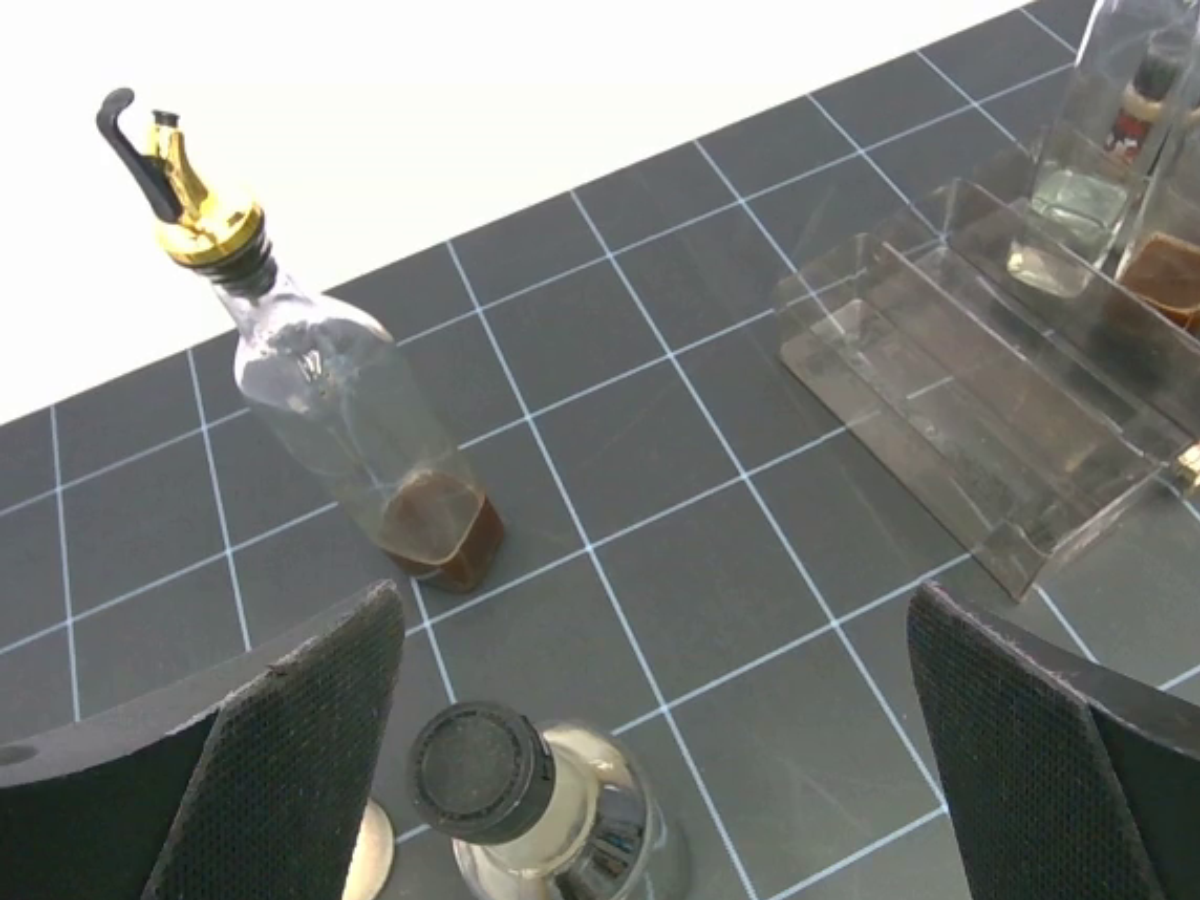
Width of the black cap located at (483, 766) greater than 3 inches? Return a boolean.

false

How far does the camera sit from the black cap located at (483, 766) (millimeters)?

188

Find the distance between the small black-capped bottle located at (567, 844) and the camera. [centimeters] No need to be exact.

23

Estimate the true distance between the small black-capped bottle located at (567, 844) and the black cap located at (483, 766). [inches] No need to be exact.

2

